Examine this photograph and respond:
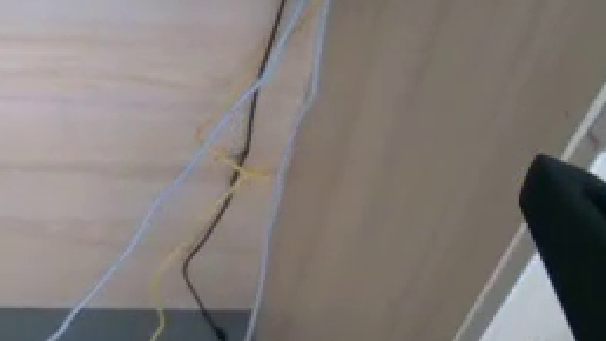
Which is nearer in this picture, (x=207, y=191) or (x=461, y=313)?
(x=461, y=313)

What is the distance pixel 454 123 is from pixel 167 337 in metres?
0.790

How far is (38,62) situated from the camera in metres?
0.947

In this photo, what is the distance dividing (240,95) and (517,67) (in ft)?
1.758

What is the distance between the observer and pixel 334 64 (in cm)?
91.0

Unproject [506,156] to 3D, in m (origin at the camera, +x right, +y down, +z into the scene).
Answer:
(0.130, -0.006, 0.535)

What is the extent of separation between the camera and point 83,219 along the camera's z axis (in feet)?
3.753

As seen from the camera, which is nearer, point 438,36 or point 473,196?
point 473,196

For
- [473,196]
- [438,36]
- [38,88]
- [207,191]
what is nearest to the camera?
[473,196]

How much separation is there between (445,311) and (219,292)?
718 millimetres

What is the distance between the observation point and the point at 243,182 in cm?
111.6

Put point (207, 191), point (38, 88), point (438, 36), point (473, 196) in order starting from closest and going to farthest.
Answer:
point (473, 196) → point (438, 36) → point (38, 88) → point (207, 191)

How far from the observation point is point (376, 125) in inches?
30.45

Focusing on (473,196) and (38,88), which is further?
(38,88)

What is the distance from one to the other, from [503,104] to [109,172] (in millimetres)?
675

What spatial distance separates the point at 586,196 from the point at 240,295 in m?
1.187

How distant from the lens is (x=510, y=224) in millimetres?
523

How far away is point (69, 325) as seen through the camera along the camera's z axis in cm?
124.2

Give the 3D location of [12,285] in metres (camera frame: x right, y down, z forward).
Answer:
(-0.464, 0.191, 1.225)

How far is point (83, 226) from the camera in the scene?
1152mm

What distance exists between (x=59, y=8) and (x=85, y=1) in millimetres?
32

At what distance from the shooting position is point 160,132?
1.045m

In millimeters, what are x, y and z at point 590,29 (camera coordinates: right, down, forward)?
(150, -72, 449)
